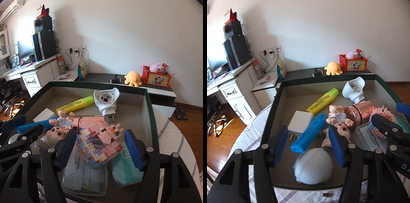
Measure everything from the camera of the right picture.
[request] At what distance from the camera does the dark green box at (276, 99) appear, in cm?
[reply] 20.1 cm
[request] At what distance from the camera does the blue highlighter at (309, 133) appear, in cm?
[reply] 13.8 cm
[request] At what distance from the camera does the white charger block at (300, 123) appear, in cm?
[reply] 17.6 cm
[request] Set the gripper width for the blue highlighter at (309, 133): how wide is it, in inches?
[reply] 0.8 in
